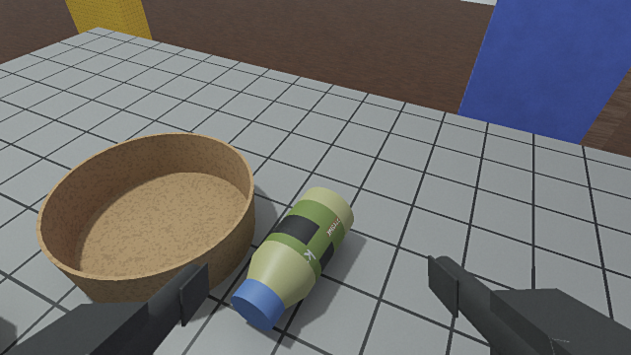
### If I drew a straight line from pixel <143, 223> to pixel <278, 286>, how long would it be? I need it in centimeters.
approximately 13.7 centimeters

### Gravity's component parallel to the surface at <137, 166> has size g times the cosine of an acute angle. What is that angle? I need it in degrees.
approximately 4 deg

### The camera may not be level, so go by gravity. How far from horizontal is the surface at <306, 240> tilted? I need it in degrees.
approximately 22 deg

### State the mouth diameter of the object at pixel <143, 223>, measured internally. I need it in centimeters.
approximately 13.4 centimeters

